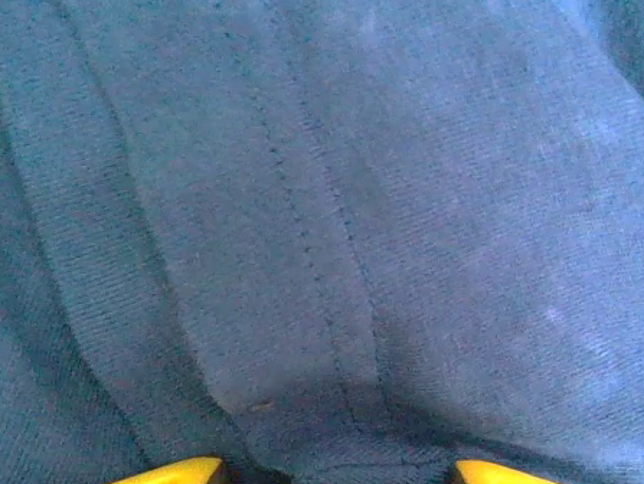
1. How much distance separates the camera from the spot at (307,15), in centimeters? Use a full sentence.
From the viewpoint of this photo, the spot at (307,15) is 8.9cm away.
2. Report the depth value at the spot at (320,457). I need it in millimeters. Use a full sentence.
The distance between the lens and the spot at (320,457) is 87mm.
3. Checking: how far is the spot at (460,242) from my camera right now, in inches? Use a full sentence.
Along the camera's viewing axis, the spot at (460,242) is 3.5in out.
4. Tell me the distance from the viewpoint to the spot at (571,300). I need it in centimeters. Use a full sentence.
The spot at (571,300) is at a depth of 8.9cm.
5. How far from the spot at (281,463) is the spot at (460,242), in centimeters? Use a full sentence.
Measured in 3D, the distance from the spot at (460,242) to the spot at (281,463) is 4.4cm.
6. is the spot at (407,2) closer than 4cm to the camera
No.
